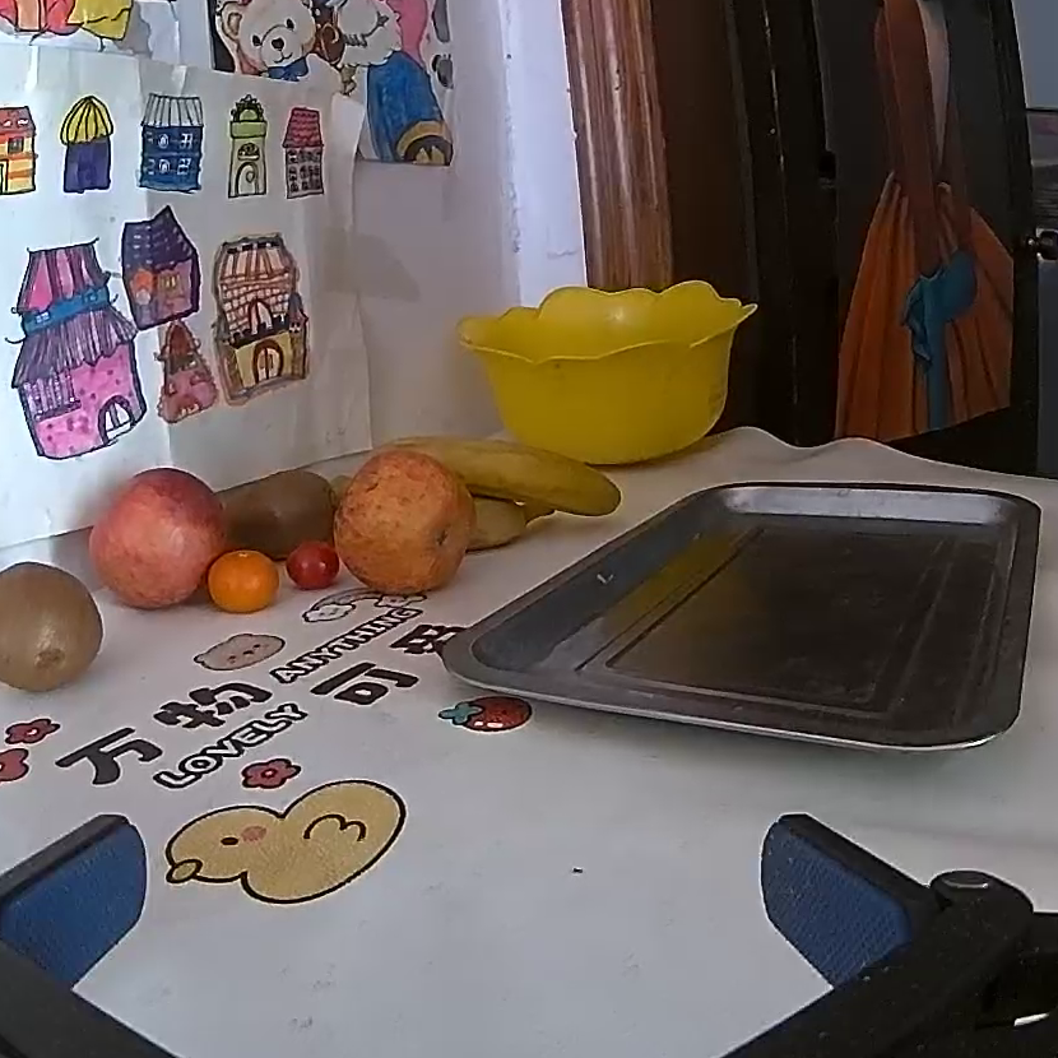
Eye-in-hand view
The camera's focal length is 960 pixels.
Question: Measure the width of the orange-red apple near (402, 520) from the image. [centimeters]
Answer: About 6.8 cm, judging by the image.

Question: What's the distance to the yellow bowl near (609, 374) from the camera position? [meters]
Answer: Around 0.600 m.

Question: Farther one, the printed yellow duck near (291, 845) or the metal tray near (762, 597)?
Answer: I think the metal tray.

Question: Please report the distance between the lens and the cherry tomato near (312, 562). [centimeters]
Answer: Estimated at 46.8 cm.

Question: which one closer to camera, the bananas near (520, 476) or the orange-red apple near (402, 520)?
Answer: The orange-red apple is closer.

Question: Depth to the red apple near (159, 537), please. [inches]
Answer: Depth: 17.1 in.

